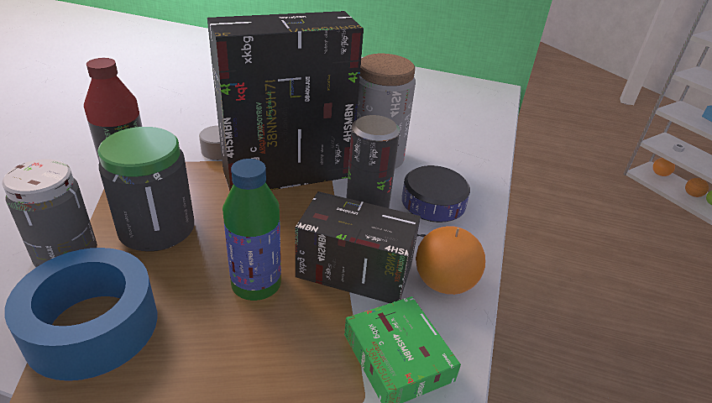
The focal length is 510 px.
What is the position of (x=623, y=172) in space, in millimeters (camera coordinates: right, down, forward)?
(1071, -116, 2046)

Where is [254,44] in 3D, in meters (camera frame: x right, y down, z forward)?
(-0.109, -0.168, 0.549)

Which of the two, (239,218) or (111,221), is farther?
(111,221)

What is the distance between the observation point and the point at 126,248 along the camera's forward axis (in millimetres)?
567

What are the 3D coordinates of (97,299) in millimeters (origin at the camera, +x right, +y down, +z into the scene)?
(-257, 97, 508)

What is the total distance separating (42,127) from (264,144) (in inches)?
14.89

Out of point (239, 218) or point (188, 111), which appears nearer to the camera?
point (239, 218)

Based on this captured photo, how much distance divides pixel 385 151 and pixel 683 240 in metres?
1.60

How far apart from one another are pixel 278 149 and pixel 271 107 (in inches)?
2.37

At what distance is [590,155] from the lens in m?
2.13

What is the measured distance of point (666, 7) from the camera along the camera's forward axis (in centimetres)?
227.6

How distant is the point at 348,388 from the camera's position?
1.474 ft

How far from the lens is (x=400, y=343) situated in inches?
18.05

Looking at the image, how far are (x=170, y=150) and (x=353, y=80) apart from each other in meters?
0.23

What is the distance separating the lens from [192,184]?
2.199 ft

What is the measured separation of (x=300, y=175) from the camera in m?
0.67

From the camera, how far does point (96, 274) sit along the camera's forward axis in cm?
49.3

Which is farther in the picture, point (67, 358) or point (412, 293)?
point (412, 293)

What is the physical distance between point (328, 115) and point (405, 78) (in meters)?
0.11

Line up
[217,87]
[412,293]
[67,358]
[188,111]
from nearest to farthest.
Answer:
[67,358]
[412,293]
[217,87]
[188,111]

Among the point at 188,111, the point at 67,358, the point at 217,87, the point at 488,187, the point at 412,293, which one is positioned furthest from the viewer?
the point at 188,111

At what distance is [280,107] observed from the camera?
23.76 inches

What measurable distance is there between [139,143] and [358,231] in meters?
0.24
